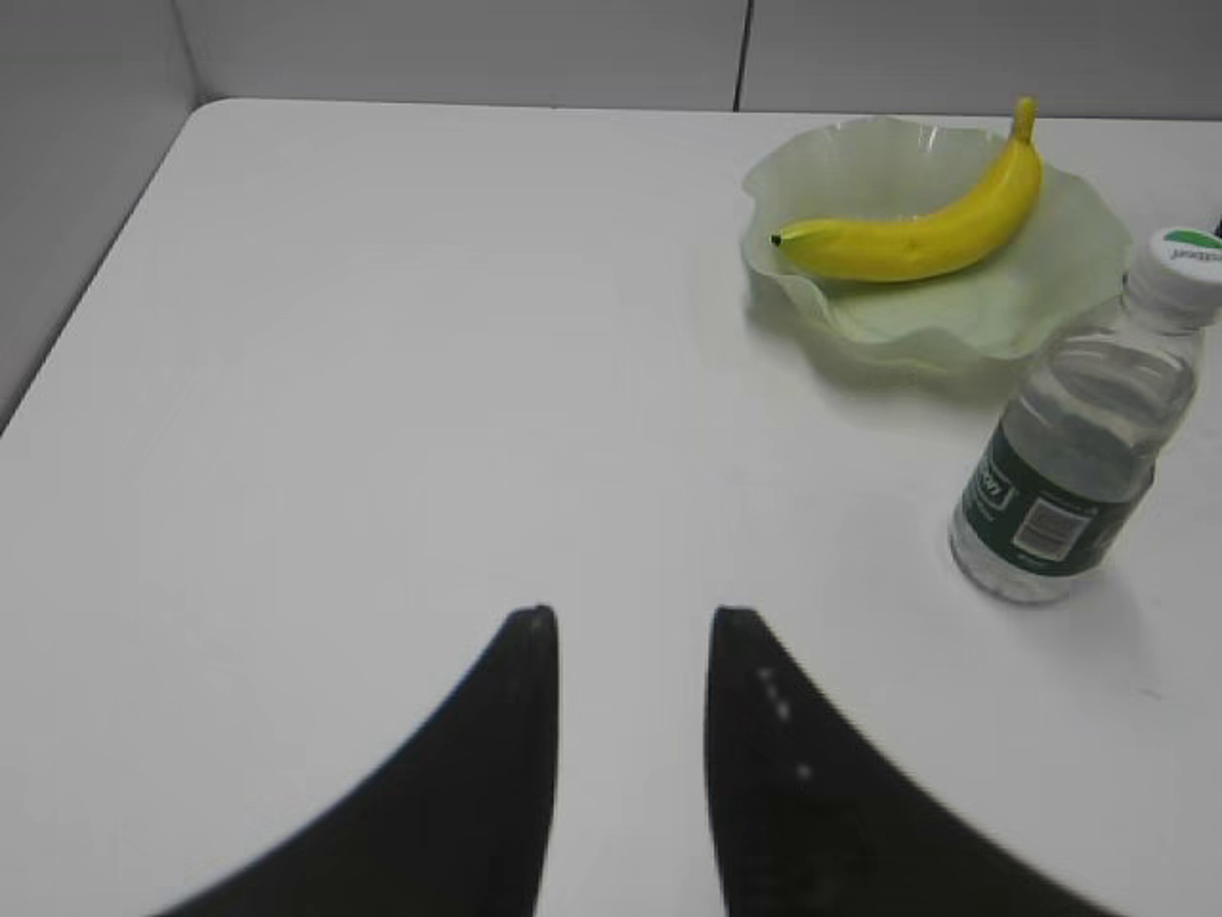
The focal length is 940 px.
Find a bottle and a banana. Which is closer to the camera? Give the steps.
Bottle: pixel (1100, 402), depth ≈ 33.6 cm
Banana: pixel (936, 243), depth ≈ 54.5 cm
Depths: 33.6 < 54.5
Closer: bottle
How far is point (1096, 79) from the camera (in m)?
0.70
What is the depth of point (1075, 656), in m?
0.40
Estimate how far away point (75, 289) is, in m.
0.53
